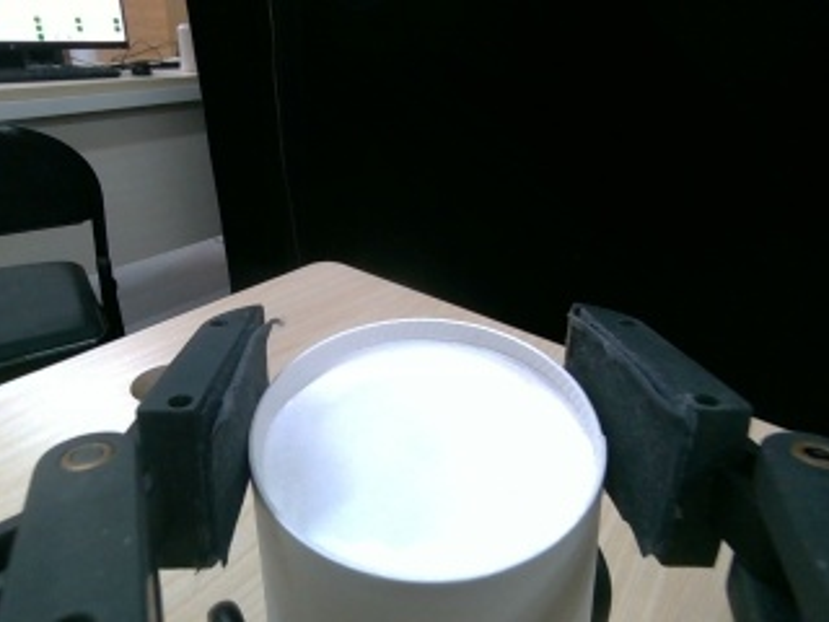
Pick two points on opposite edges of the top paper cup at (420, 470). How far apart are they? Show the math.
True span ≈ 4.9 cm
Edge pixels: (252, 470), (602, 470)
Span in the image = 602 - 252 = 350 px
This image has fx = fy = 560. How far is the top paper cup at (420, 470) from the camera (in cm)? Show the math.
Distance = focal length * true span / span in the image = 560 * 4.9 / 350 = 7.8 cm
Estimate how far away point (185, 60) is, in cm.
167.1
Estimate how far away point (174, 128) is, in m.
1.57
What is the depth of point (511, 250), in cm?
118.9
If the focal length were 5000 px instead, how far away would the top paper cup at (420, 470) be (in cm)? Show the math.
Distance = focal length * true span / span in the image = 5000 * 4.9 / 350 = 70.0 cm
